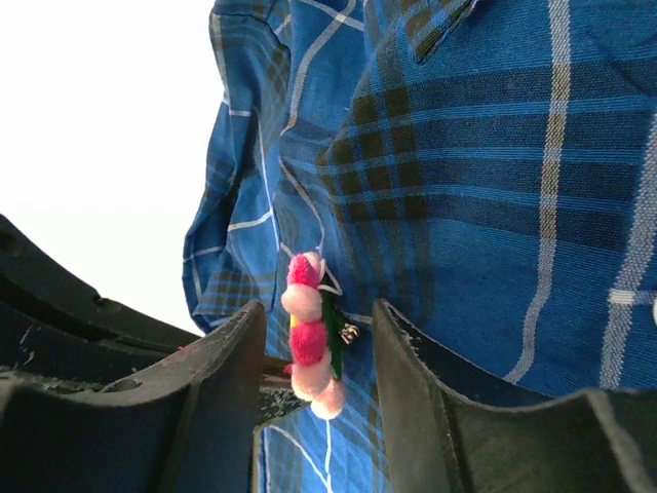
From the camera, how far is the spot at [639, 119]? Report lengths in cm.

It's about 7.6 cm away.

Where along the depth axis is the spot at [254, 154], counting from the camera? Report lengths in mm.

Around 280 mm.

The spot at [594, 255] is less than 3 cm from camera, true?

No

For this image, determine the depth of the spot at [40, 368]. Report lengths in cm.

About 10.2 cm.

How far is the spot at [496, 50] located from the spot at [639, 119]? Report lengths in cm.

3.2 cm

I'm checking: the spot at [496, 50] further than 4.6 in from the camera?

No

